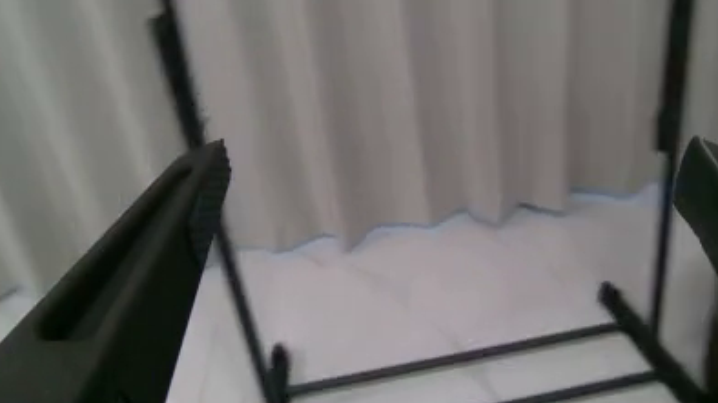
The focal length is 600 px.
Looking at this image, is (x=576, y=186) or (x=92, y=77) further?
(x=576, y=186)

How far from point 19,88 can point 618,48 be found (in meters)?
1.45

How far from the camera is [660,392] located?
1027 millimetres

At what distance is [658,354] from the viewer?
41.65 inches

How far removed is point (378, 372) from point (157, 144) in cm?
76.6

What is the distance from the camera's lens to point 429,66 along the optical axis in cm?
144.6

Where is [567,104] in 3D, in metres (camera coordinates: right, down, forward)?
(0.537, -0.247, 1.476)

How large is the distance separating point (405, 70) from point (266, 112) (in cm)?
35.3

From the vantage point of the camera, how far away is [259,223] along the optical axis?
1.61 meters

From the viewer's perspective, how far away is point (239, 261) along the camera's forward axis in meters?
1.62

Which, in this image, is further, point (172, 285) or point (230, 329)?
point (230, 329)

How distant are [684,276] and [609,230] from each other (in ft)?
0.79

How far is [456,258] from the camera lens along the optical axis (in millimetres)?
1497

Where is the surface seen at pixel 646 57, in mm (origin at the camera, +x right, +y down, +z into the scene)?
(743, -371, 1462)

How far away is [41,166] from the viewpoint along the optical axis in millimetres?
1512

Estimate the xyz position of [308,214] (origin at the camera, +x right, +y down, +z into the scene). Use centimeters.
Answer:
(-13.0, 3.4, 162.3)

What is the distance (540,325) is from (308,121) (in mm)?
721

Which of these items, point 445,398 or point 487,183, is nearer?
point 445,398

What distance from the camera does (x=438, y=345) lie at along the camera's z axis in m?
1.24

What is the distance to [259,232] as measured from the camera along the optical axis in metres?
1.63

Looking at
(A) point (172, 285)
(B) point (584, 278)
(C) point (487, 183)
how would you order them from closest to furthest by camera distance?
(A) point (172, 285) → (B) point (584, 278) → (C) point (487, 183)

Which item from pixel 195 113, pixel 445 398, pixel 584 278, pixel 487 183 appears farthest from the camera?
pixel 487 183

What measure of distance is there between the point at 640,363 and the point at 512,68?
74.7 cm
